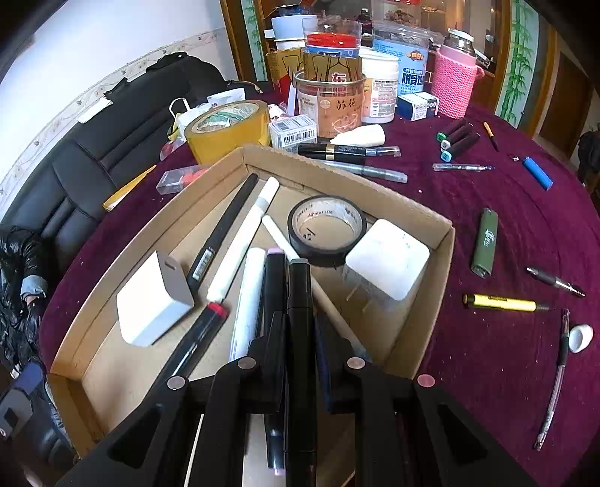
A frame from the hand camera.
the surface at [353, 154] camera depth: 219 millimetres.
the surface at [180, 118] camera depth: 672 millimetres.
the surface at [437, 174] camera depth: 213 millimetres.
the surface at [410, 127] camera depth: 271 millimetres.
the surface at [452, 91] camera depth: 248 millimetres.
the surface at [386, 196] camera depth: 151 millimetres.
